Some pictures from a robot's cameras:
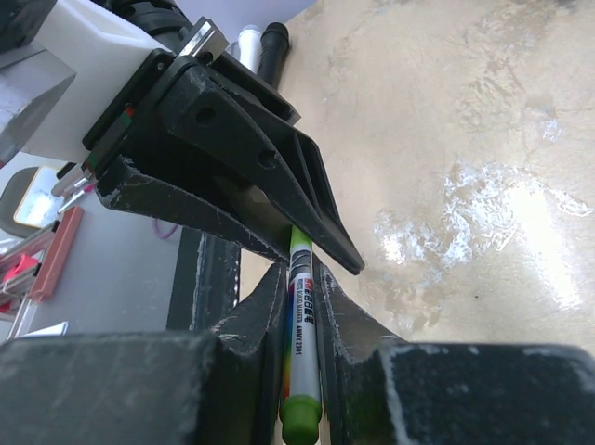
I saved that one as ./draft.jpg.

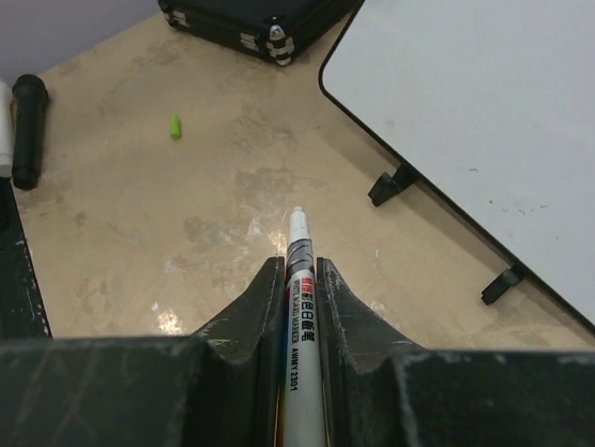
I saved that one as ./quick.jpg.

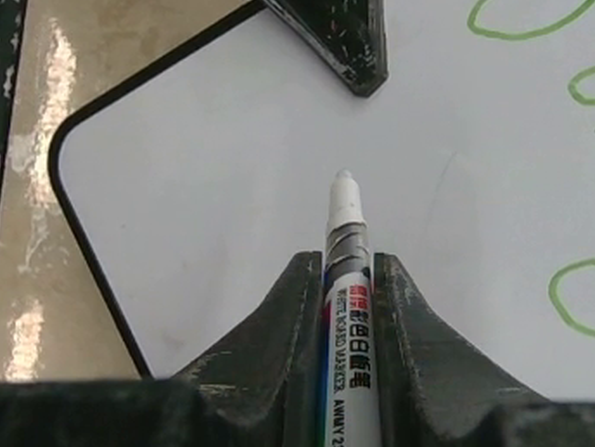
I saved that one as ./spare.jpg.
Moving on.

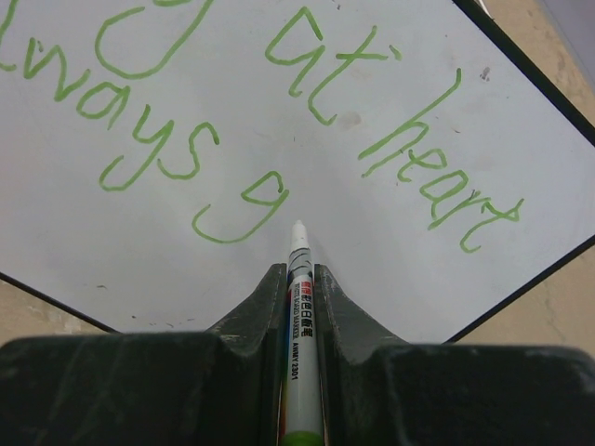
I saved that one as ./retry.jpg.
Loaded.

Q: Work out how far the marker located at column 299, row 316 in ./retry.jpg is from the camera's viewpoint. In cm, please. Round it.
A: Approximately 11 cm.
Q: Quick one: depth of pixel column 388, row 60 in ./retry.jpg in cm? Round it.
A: Approximately 16 cm.
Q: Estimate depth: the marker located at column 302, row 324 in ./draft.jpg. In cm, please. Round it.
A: Approximately 11 cm.
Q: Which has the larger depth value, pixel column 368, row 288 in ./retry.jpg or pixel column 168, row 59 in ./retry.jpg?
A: Pixel column 368, row 288 in ./retry.jpg.
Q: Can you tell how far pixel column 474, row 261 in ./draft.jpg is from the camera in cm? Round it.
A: Approximately 29 cm.
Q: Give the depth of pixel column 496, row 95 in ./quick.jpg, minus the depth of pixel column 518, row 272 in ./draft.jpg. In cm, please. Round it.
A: 8 cm.
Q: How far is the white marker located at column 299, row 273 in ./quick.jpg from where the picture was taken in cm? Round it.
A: Approximately 14 cm.
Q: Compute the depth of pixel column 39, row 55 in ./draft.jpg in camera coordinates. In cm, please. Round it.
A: Approximately 11 cm.
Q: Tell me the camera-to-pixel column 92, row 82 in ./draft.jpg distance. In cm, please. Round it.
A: Approximately 12 cm.
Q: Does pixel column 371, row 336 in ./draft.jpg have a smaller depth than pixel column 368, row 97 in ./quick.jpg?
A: Yes.
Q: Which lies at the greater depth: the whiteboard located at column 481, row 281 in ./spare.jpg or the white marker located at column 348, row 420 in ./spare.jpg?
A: The whiteboard.
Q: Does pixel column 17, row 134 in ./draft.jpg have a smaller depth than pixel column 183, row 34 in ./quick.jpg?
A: Yes.
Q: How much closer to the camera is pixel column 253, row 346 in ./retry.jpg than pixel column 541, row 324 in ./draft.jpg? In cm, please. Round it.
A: 18 cm.
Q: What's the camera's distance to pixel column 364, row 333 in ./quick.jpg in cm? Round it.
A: Approximately 8 cm.
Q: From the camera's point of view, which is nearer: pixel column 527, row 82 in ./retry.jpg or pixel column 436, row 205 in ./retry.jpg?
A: Pixel column 527, row 82 in ./retry.jpg.
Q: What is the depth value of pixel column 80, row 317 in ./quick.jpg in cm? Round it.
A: Approximately 45 cm.
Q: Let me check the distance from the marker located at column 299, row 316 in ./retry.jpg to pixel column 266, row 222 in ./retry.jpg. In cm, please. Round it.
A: Approximately 10 cm.
